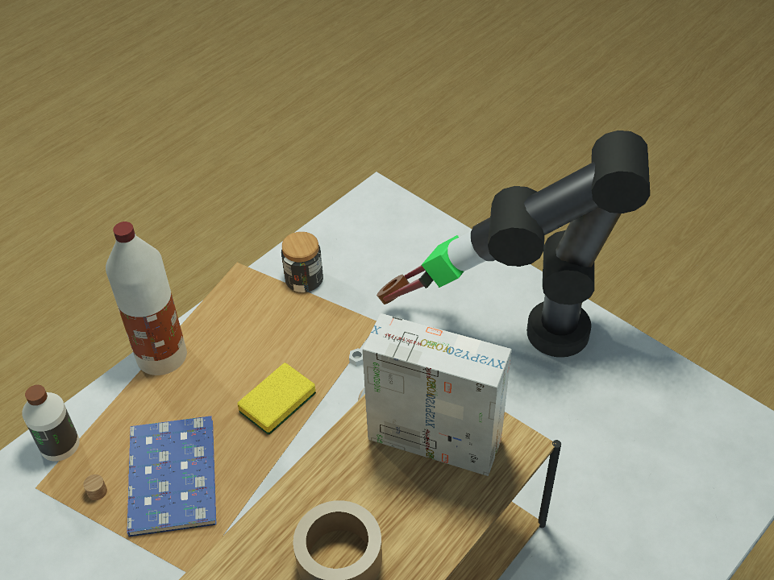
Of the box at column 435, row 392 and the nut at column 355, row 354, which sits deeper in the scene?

the nut

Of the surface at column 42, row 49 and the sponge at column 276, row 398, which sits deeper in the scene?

the surface at column 42, row 49

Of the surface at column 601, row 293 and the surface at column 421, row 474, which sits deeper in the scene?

the surface at column 601, row 293

